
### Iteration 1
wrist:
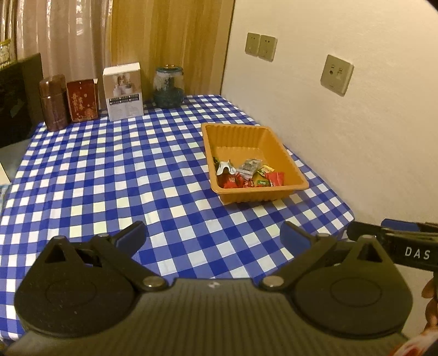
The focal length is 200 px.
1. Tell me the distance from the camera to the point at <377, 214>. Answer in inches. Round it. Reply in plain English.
The picture puts the point at <377, 214> at a depth of 15 inches.

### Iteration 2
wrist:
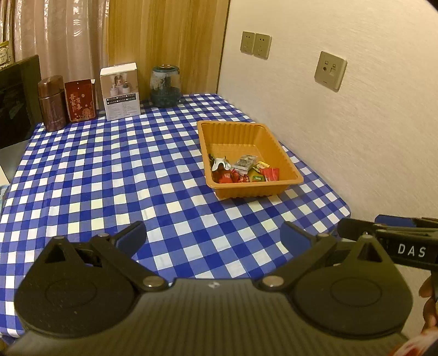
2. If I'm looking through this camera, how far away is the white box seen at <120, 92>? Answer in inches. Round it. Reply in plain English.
The range from the camera to the white box seen at <120, 92> is 25 inches.
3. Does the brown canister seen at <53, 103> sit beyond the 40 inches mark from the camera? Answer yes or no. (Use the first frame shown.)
No.
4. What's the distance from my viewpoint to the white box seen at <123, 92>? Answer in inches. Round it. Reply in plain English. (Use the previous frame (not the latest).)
From the lens, the white box seen at <123, 92> is about 24 inches away.
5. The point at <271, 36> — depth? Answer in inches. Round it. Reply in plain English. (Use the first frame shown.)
The distance from the camera to the point at <271, 36> is 22 inches.
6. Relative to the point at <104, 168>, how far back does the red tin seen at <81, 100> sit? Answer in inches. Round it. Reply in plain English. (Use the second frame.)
With the point at <104, 168> set to zero depth, the red tin seen at <81, 100> sits at 5 inches.
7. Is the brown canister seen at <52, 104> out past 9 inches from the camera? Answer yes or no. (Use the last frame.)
Yes.
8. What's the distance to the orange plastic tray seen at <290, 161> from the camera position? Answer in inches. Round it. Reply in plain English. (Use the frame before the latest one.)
The orange plastic tray seen at <290, 161> has a depth from the camera of 19 inches.
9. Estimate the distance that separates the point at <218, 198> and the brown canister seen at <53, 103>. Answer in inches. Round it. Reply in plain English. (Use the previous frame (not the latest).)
The 3D distance between the point at <218, 198> and the brown canister seen at <53, 103> comes to 26 inches.
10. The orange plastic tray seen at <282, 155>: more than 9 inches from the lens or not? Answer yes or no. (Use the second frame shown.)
Yes.
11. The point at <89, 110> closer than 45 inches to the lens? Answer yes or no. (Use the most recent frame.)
Yes.
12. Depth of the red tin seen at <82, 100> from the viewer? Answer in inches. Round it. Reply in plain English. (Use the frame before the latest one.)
From the lens, the red tin seen at <82, 100> is about 23 inches away.
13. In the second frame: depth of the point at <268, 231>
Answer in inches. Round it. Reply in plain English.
The point at <268, 231> lies at roughly 15 inches from the camera.
